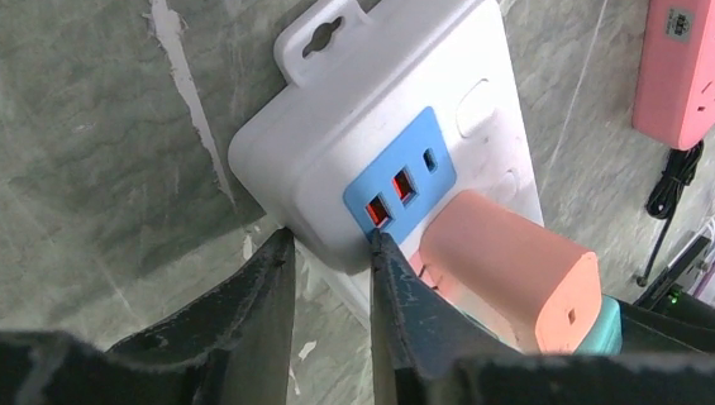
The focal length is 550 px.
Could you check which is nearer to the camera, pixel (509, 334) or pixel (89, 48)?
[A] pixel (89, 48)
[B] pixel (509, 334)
A
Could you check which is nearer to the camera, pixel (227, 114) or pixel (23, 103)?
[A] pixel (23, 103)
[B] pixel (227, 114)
A
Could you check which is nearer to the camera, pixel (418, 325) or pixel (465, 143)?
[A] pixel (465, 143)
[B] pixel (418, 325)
B
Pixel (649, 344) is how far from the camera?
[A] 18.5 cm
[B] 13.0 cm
A
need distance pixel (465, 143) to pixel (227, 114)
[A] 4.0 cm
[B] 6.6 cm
B
